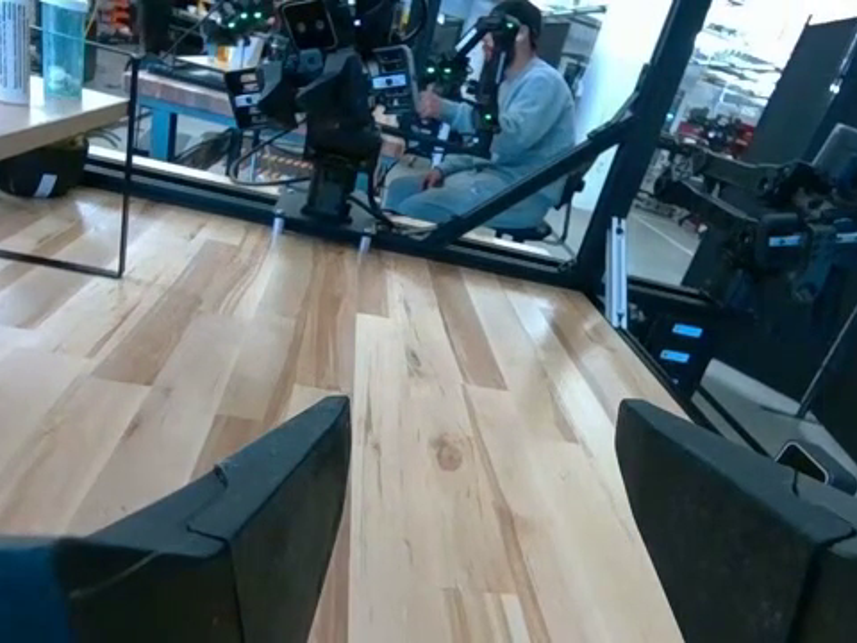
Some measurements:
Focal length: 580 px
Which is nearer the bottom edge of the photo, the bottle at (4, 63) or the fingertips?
The fingertips.
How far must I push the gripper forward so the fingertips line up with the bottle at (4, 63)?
Around 25.7 cm.
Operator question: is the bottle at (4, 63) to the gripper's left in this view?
Yes.
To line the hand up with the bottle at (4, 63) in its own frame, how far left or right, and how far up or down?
Left by 25.9 cm; up by 8.5 cm.
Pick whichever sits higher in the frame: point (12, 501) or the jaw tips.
The jaw tips.
